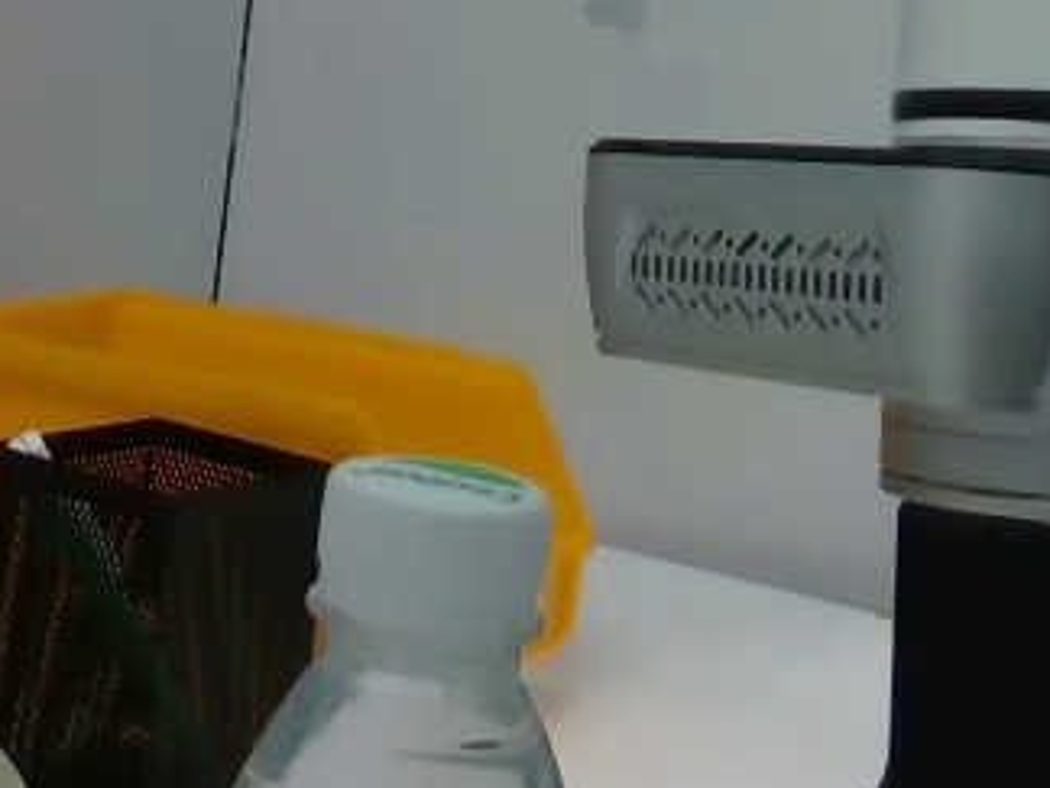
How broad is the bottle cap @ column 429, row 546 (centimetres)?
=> I'd estimate 3.0 cm.
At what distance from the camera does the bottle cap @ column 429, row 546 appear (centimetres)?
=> 25.9 cm.
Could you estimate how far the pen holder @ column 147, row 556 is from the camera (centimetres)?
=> Approximately 52.1 cm.
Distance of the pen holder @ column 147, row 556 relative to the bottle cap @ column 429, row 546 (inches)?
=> I'd say 10.9 in.
